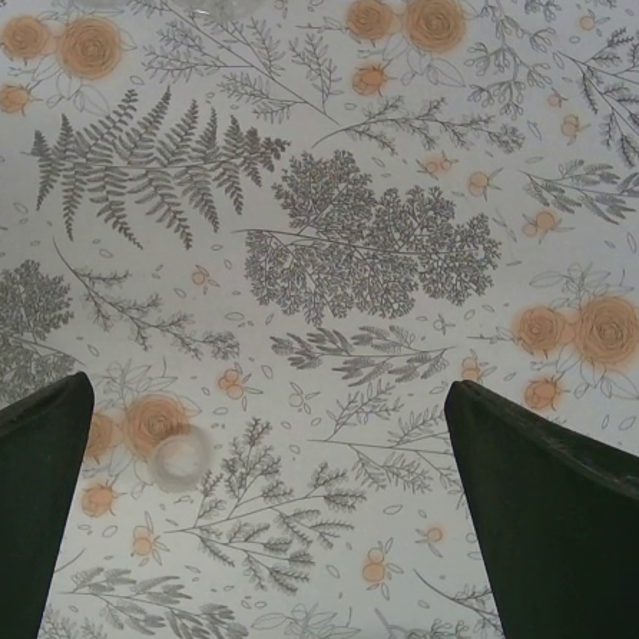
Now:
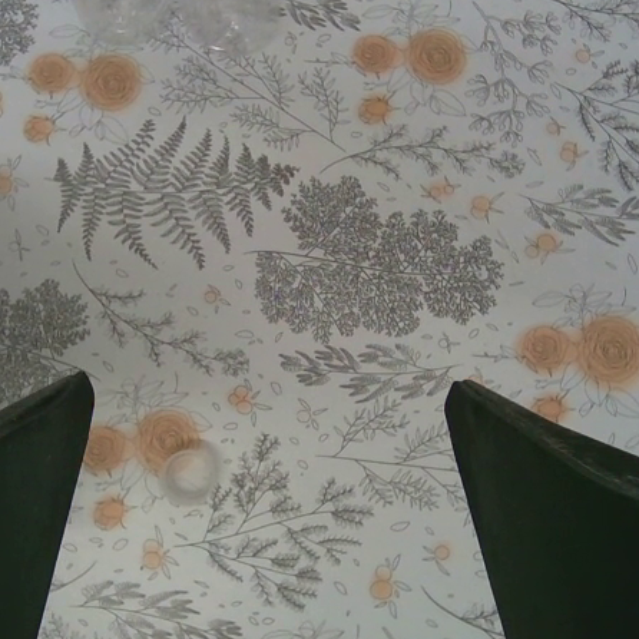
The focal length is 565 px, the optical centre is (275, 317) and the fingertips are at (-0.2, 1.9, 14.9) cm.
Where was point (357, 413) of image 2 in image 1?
[350, 396]
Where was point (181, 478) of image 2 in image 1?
[171, 464]
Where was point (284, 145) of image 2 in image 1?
[274, 117]
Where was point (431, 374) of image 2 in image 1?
[426, 357]
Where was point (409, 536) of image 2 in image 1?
[401, 519]
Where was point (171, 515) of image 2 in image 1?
[161, 501]
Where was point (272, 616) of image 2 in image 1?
[265, 600]
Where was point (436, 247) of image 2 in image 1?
[432, 225]
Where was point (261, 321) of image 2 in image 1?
[251, 303]
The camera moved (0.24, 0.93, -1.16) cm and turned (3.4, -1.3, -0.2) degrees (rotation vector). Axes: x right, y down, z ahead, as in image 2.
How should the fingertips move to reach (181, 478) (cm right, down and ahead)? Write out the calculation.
Match in image 1: (171, 464)
Lens distortion: small
Corrected for the turn = (171, 464) rotated by (-3.4, 1.3, 0.2) degrees = (182, 499)
Disparity in y = 499 - 478 = 21 px
Pixels from centre = 499 - 317 = 182 px
Depth = (focal length × move down - pixels from centre × move ahead) / disparity = (565 × 0.93 - 182 × (-1.16)) / 21 = (525.45 - (-211.12)) / 21 = 736.57 / 21 = 35.1 cm
Right of the camera = (x - centre x) × depth / focal length = (181 - 275) × 35.1 / 565 = -5.8 cm
Down from the camera = (y - centre y) × depth / focal length = (478 - 317) × 35.1 / 565 = 10.0 cm
Offset = (right, down, depth) - fingertips = (-5.8, 10.0, 35.1) - (-0.2, 1.9, 14.9) = (-5.6, 8.1, 20.2) cm
Would the fingertips close on that exact spot? no
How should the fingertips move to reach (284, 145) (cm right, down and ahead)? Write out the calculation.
Match in image 1: (274, 117)
Lens distortion: small
Corrected for the turn = (274, 117) rotated by (-3.4, 1.3, 0.2) degrees = (287, 154)
Disparity in y = 154 - 145 = 9 px, too small to triangulate
Estimated depth ≈ 36.7 cm
Right of the camera = (x - centre x) × depth / focal length = (284 - 275) × 36.7 / 565 = 0.6 cm
Down from the camera = (y - centre y) × depth / focal length = (145 - 317) × 36.7 / 565 = -11.2 cm
Offset = (right, down, depth) - fingertips = (0.6, -11.2, 36.7) - (-0.2, 1.9, 14.9) = (0.8, -13.1, 21.8) cm
Would the fingertips close on that exact spot? no
